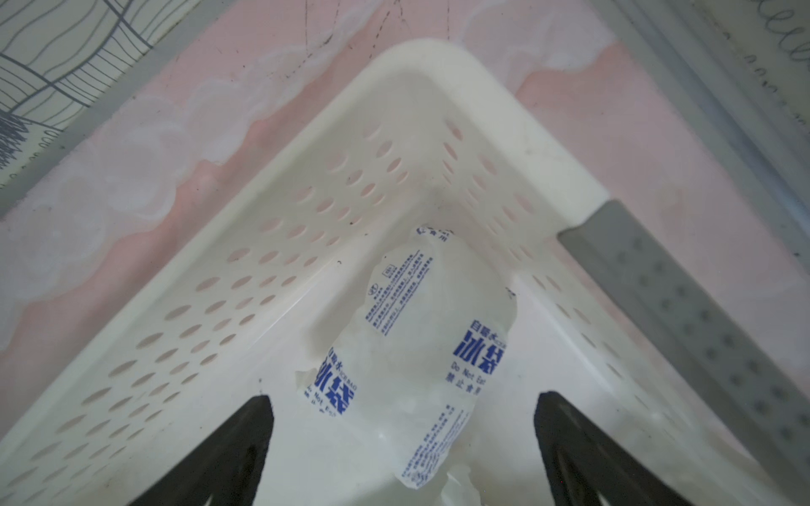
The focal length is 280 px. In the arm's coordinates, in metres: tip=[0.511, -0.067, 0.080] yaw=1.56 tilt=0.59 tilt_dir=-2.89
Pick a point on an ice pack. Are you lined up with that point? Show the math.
Ice pack: pixel (421, 342)
Spot straight below the gripper: (411, 386)
Error right in the picture ≈ 0.005 m
Error up in the picture ≈ 0.016 m
Picture right, in the arm's axes = (cos(yaw), sin(yaw)) = (cos(1.56), sin(1.56)) = (0.011, 1.000)
Picture up, in the arm's axes = (-sin(yaw), cos(yaw)) = (-1.000, 0.011)
Move = error right × picture right + error up × picture up = 0.005 × (0.011, 1.000) + 0.016 × (-1.000, 0.011) = (-0.016, 0.005) m
New position = tip + move = (0.511, -0.067) + (-0.016, 0.005) = (0.495, -0.062) m
Length of the move = √((-0.016)² + 0.005²) = 0.017 m
Lined up (within 0.02 m)? 0.017 < 0.02, so yes
